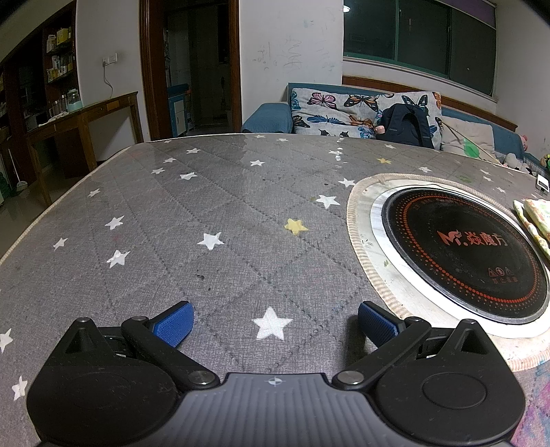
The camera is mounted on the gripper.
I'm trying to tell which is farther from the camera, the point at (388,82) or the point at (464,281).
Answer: The point at (388,82).
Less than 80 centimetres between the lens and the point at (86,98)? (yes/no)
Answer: No.
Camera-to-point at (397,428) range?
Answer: 3.9 centimetres.
